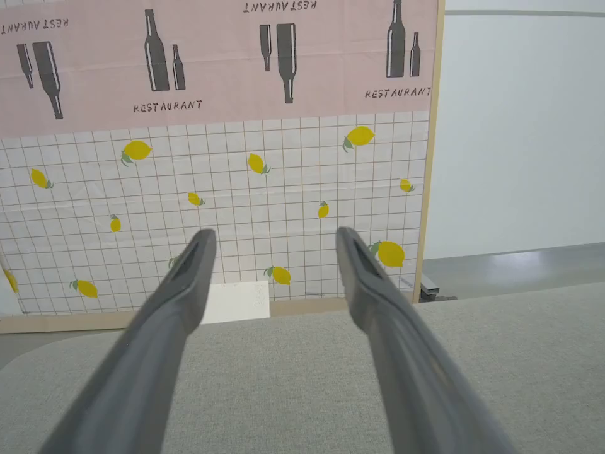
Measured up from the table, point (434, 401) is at 19.4 cm.
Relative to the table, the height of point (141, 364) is 20.2 cm.
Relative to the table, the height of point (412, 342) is 19.8 cm.
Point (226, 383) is 0.0 cm above the table.
